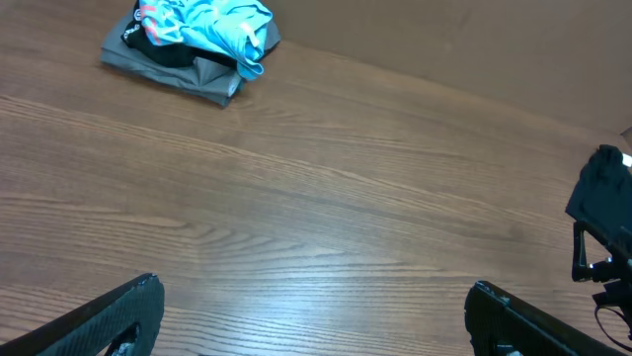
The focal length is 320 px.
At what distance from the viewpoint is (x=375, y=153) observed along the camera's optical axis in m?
0.67

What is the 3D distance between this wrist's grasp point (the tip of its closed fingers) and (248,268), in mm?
402

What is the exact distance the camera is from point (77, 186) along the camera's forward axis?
469 mm

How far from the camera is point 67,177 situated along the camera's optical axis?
47.3 centimetres

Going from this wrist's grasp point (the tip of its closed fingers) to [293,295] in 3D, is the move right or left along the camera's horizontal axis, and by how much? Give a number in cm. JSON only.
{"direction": "left", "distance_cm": 3.4}

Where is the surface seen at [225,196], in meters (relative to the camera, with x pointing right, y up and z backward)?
(-0.151, -0.028, -0.525)

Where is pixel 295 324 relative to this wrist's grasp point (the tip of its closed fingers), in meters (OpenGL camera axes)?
(-0.030, -0.170, -0.351)

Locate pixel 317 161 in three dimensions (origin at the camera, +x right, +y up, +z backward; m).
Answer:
(-0.001, 0.033, -0.614)

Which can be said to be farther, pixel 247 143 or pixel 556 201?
pixel 556 201

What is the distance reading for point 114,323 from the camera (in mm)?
73

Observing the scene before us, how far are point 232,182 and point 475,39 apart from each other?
0.67 metres

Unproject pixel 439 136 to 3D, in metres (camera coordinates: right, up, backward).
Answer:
(0.287, 0.098, -0.752)

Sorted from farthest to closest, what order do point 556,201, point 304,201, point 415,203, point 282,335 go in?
point 556,201, point 415,203, point 304,201, point 282,335

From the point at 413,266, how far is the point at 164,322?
387 mm

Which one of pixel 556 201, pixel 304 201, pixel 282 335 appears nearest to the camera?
pixel 282 335

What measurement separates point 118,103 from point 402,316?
0.60 m

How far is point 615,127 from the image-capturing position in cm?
96.3

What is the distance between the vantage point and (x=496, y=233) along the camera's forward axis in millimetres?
634

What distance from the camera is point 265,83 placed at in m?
0.70

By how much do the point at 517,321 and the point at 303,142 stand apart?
574mm

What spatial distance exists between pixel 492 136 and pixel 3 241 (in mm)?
953

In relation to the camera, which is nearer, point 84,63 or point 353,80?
point 84,63

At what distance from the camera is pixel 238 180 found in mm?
547

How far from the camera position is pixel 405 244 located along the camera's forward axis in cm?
56.6

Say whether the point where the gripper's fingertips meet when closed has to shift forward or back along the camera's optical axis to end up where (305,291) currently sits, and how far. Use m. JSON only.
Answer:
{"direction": "forward", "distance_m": 0.380}

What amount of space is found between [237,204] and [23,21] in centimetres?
56.1

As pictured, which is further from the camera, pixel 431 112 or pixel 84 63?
pixel 431 112
